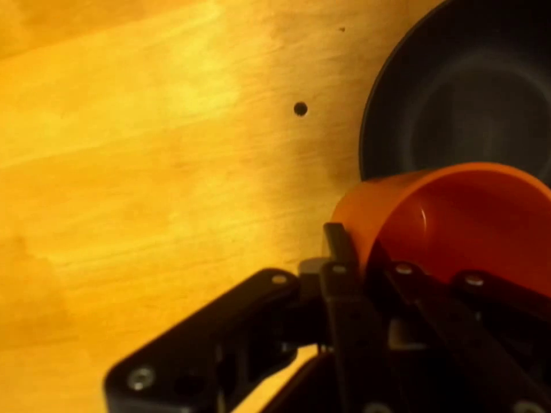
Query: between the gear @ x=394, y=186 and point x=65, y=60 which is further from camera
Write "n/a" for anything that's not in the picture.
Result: n/a
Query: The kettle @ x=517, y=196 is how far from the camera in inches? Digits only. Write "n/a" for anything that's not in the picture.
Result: n/a
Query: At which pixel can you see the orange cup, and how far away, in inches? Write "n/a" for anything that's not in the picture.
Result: x=484, y=230, 7.3 inches
